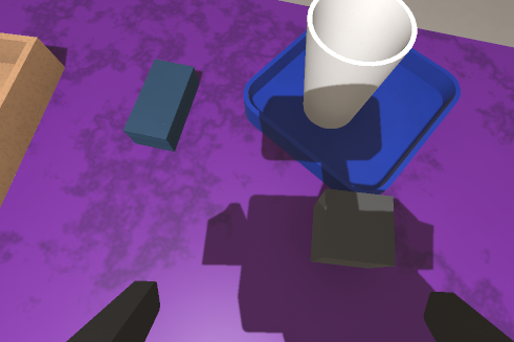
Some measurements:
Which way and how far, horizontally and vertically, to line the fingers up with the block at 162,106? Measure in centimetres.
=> left 9.5; up 5.0
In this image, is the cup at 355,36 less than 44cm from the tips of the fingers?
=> Yes.
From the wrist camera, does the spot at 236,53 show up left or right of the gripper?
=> left
